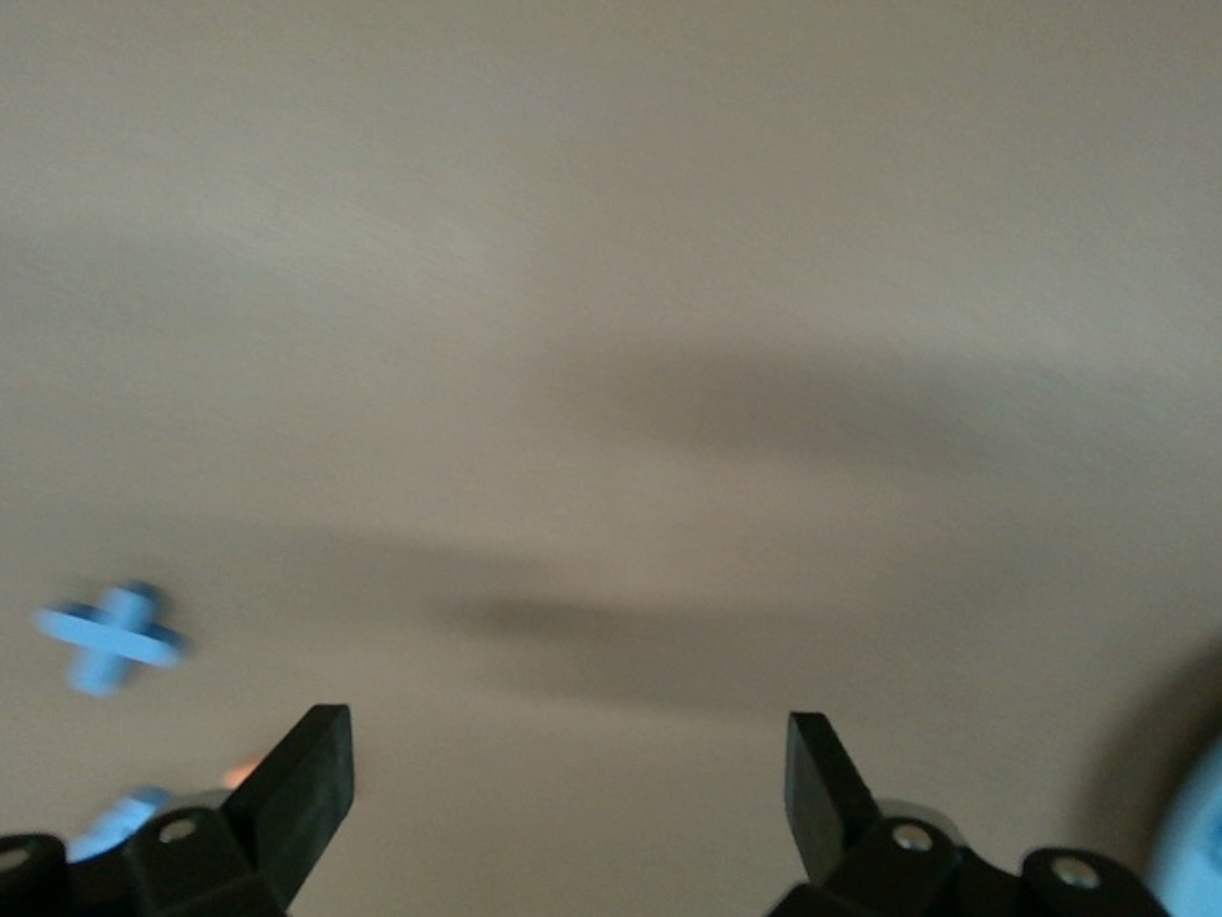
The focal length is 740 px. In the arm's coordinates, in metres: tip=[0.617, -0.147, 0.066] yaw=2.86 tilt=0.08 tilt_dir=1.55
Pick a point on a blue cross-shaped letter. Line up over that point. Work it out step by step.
Blue cross-shaped letter: at (109, 637)
Going straight down, the gripper lands at: (580, 625)
Offset right in the picture ~ -0.144 m
Offset up in the picture ~ 0.002 m
Picture right, in the arm's axes = (cos(yaw), sin(yaw)) = (cos(2.86), sin(2.86)) = (-0.961, 0.278)
Picture up, in the arm's axes = (-sin(yaw), cos(yaw)) = (-0.278, -0.961)
Move = offset right * picture right + offset up * picture up = -0.144 * (-0.961, 0.278) + 0.002 * (-0.278, -0.961) = (0.138, -0.042) m
Target = tip + move = (0.617, -0.147) + (0.138, -0.042) = (0.755, -0.189) m
Distance to move = sqrt(0.138**2 + (-0.042)**2) = 0.144 m
Lined up already (within 0.02 m)? 0.144 >= 0.02, so no
